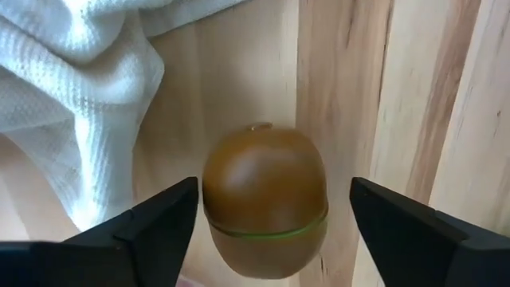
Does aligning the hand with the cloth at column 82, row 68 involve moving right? Nope.
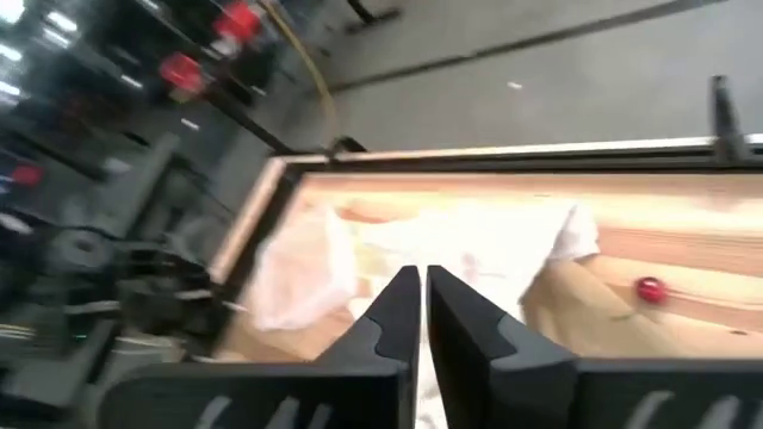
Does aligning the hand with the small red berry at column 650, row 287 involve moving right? Yep.
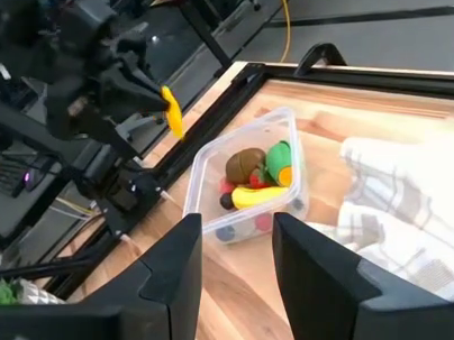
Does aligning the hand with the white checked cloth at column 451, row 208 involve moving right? Yep.
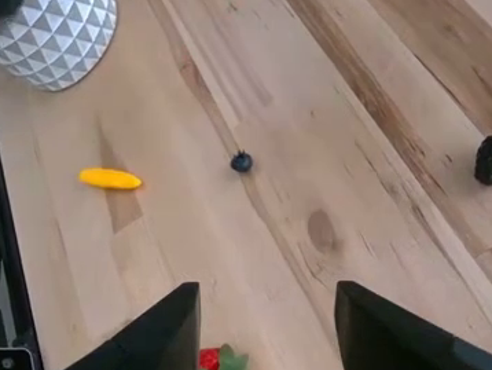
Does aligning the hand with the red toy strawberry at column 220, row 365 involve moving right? Nope.
